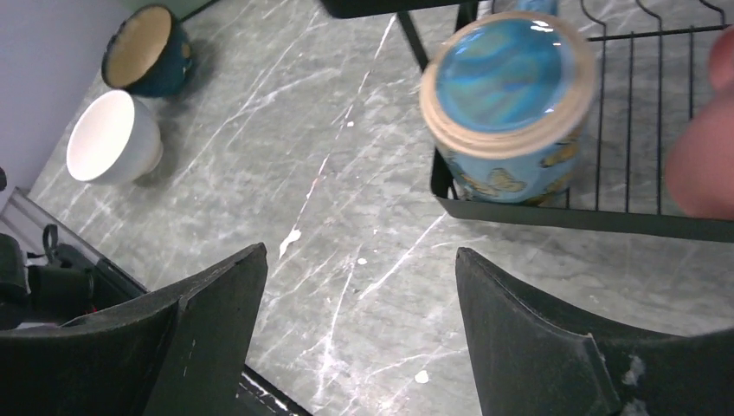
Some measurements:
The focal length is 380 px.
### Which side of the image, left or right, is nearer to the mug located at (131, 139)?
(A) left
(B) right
(A) left

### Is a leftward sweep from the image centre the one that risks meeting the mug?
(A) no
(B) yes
(B) yes

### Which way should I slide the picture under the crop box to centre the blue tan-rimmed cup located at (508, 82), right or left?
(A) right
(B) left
(B) left

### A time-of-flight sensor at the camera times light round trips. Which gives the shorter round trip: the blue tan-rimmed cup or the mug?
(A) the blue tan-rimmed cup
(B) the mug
(A) the blue tan-rimmed cup

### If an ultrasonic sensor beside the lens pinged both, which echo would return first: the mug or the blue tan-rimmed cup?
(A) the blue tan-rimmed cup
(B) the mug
(A) the blue tan-rimmed cup

